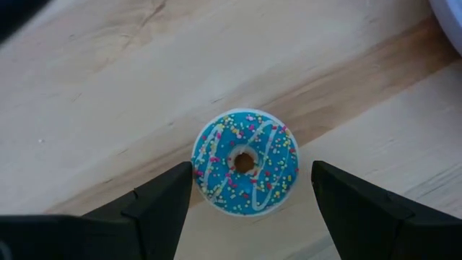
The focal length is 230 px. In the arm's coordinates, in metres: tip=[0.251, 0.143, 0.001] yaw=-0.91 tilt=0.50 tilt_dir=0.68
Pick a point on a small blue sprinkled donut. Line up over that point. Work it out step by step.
Small blue sprinkled donut: at (245, 162)
Where the gripper would land: (254, 173)
Offset right in the image ~ -0.004 m
Offset up in the image ~ 0.004 m
Image right, in the arm's axes = (cos(yaw), sin(yaw)) = (cos(-0.91), sin(-0.91)) = (0.614, -0.790)
Image up, in the arm's axes = (-sin(yaw), cos(yaw)) = (0.790, 0.614)
Move = offset right * image right + offset up * image up = -0.004 * (0.614, -0.790) + 0.004 * (0.790, 0.614) = (0.001, 0.006) m
Goal = tip + move = (0.251, 0.143) + (0.001, 0.006) = (0.252, 0.149) m
Distance to move = sqrt(0.001**2 + 0.006**2) = 0.006 m
Lined up already (within 0.02 m)? 0.006 < 0.02, so yes
